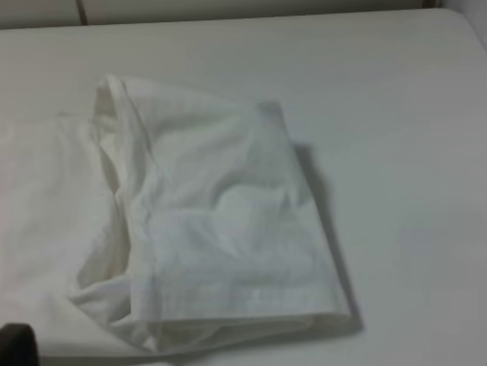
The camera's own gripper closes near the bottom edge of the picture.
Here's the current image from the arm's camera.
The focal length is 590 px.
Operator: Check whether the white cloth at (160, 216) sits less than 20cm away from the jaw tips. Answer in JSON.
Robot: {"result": false}
